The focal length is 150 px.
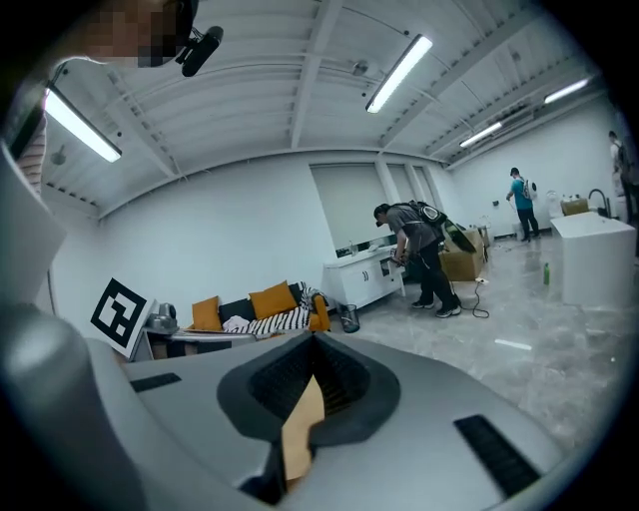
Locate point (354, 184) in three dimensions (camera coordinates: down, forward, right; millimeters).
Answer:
(-1430, 2669, 736)

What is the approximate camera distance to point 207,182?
1.82m

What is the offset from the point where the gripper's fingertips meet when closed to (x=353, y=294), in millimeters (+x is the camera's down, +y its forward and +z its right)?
(397, 1701, 470)

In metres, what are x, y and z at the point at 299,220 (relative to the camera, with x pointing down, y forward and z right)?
(-0.567, 2.165, -0.257)

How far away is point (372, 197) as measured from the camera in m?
2.76

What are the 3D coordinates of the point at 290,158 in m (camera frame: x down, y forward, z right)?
(-1.663, 2.204, -0.437)

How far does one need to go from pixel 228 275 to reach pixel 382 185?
329.4cm

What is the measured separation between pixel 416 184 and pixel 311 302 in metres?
3.63

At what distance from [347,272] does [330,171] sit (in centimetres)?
195.3

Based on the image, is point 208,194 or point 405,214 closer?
point 405,214

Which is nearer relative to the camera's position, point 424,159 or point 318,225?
point 318,225

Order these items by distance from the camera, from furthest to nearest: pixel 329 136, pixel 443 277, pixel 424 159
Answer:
pixel 424 159 > pixel 329 136 > pixel 443 277

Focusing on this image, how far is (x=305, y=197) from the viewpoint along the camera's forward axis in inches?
87.38

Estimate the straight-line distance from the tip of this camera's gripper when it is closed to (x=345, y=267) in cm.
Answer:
173.2

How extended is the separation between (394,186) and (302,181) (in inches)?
77.63

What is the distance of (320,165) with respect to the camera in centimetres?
250.1

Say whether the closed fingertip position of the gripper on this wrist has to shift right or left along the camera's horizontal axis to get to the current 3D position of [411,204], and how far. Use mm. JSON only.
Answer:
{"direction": "right", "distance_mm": 1008}

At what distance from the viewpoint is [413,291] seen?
205.0cm

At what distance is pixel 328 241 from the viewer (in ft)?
7.44

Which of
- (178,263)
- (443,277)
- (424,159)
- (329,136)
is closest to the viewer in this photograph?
(443,277)

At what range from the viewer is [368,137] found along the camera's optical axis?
2.38 metres

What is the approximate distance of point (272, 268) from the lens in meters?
2.01

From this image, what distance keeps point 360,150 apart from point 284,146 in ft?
5.24

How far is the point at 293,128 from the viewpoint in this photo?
1.69 m

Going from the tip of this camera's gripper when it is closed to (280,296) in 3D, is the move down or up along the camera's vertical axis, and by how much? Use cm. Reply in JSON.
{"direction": "down", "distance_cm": 42.7}

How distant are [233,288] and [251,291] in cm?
24.7

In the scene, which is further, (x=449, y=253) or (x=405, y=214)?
(x=449, y=253)
